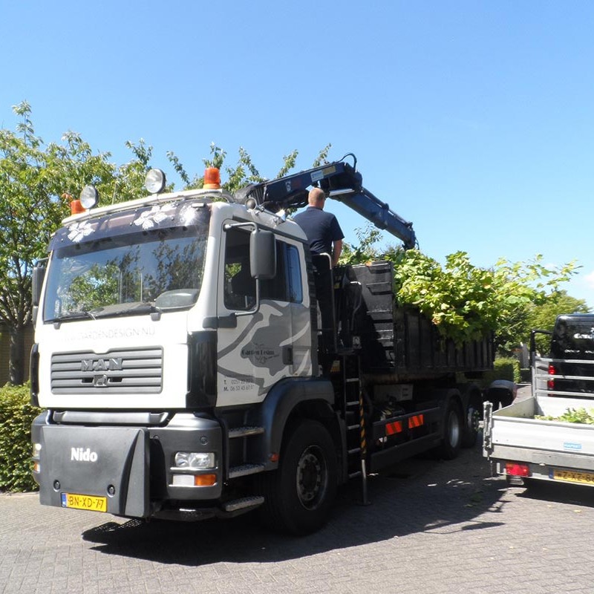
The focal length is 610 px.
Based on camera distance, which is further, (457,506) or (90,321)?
(457,506)

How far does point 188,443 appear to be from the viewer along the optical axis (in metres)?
4.61

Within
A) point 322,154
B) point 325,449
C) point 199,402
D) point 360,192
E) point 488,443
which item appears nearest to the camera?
point 199,402

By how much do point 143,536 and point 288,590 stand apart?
203cm

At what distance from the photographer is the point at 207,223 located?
5.07 metres

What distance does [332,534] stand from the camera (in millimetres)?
5738

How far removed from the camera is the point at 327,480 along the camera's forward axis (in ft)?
19.5

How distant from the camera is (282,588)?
4.39 metres

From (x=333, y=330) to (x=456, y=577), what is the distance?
2663mm

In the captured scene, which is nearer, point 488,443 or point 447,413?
point 488,443

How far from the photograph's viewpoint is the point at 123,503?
465cm

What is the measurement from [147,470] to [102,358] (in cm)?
108

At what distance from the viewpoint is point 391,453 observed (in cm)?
736

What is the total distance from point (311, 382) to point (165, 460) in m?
1.71

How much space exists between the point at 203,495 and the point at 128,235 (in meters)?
2.35

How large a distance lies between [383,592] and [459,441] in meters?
6.00

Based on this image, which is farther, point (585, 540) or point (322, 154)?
point (322, 154)

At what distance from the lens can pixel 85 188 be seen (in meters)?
6.13

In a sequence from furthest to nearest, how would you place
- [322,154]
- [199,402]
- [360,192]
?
1. [322,154]
2. [360,192]
3. [199,402]

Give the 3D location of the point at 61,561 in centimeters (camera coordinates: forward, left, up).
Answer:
(512, 199, -223)

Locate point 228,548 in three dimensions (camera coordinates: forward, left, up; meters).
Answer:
(5.37, 0.61, -2.22)

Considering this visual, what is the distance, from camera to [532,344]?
8.80 m

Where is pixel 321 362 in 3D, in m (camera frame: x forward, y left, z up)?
(6.32, -0.26, -0.68)
